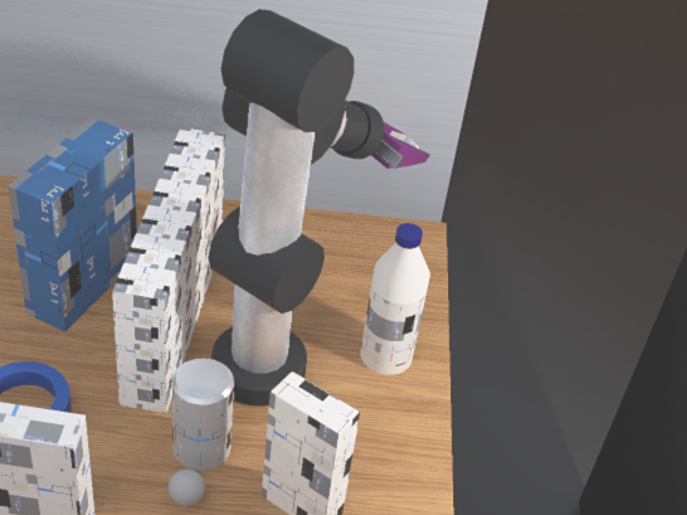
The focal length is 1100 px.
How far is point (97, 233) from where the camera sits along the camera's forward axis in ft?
4.41

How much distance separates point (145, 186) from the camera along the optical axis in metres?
1.74

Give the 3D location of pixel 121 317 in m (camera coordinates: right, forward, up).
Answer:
(-0.241, 1.185, -0.065)

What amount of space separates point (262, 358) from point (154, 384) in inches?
5.08

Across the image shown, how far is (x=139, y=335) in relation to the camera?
1.20 m

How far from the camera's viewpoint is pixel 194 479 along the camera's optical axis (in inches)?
46.13

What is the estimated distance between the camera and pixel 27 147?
1704 millimetres

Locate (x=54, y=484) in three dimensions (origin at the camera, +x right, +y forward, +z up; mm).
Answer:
(-282, 1057, -221)

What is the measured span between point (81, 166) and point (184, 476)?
0.38 meters

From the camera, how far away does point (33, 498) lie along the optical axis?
107.6 cm

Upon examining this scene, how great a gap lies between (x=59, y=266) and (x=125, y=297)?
16.5 cm

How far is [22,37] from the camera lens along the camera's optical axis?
1.57m

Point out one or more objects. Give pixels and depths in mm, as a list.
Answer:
- bottle (395,304): 1284 mm
- can (201,413): 1156 mm
- box (308,452): 1110 mm

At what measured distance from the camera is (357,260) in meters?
1.52
